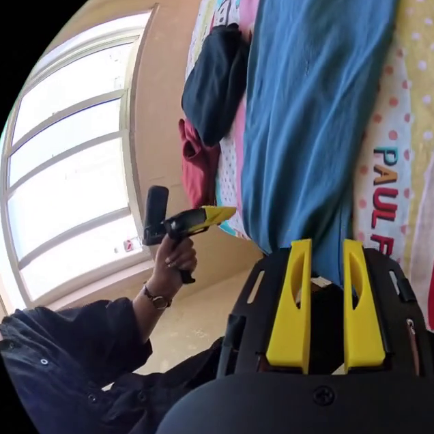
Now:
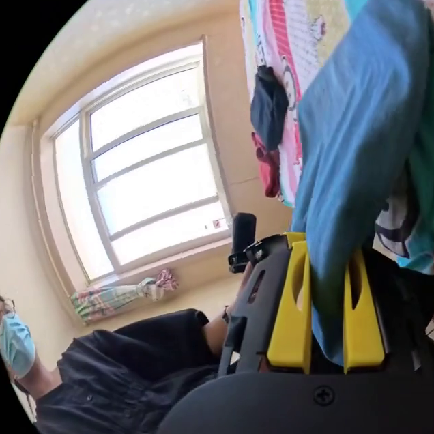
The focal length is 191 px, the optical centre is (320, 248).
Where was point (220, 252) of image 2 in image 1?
[132, 282]
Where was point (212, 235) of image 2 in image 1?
[123, 259]
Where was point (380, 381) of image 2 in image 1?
on the gripper
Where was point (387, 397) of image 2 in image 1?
on the gripper
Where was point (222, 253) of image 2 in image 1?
[135, 282]
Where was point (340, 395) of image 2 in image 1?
on the gripper
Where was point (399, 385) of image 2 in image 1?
on the gripper
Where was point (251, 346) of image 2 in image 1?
on the gripper
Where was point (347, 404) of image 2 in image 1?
on the gripper
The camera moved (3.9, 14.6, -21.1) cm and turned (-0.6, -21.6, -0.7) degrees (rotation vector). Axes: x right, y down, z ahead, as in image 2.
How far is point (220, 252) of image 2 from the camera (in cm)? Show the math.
Same point in image 1: (132, 282)
Lens distortion: too large to triangulate
Depth ≈ 153.3 cm
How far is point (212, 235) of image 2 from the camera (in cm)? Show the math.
Same point in image 1: (123, 259)
Lens distortion: too large to triangulate
Depth ≈ 155.4 cm
